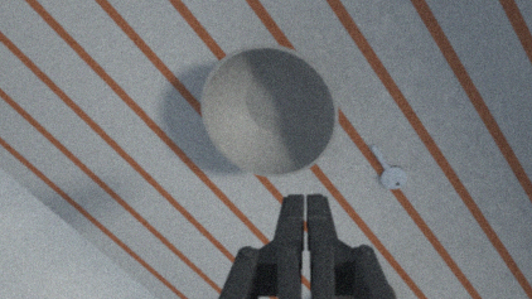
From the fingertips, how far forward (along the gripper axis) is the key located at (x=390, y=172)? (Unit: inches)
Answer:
5.7 inches
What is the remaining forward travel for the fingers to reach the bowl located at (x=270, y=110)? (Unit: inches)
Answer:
6.0 inches
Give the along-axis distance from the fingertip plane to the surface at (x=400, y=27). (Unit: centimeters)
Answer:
13.6 centimeters
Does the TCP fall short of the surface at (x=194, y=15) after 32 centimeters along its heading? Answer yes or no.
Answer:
no
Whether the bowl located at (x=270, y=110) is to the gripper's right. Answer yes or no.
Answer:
no
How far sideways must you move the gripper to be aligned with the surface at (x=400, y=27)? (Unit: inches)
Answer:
right 3.2 inches
